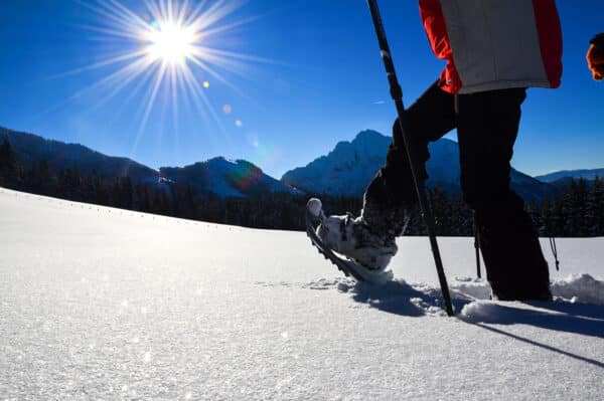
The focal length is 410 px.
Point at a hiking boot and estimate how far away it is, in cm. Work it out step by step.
Pixel: (357, 241)
Endpoints: (321, 223), (391, 257)
Size in pixels = √((391 - 321)² + (257 - 223)²) = 78 px
Real size ≈ 32.1 cm
Depth = focal length · real size / size in pixels = 410 · 32.1 / 78 = 168.7 cm
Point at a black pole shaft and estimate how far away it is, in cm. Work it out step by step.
Pixel: (477, 247)
Endpoints: (475, 213), (478, 277)
Size in pixels = √((478 - 475)² + (277 - 213)²) = 64 px
Real size ≈ 27.5 cm
Depth = focal length · real size / size in pixels = 410 · 27.5 / 64 = 176.2 cm
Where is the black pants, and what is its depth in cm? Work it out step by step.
Pixel: (476, 180)
Endpoints: (426, 91), (537, 296)
Size in pixels = √((537 - 426)² + (296 - 91)²) = 233 px
Real size ≈ 81.1 cm
Depth = focal length · real size / size in pixels = 410 · 81.1 / 233 = 142.7 cm
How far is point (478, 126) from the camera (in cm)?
139.1
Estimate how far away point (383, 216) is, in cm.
165.2
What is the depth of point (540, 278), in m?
1.325
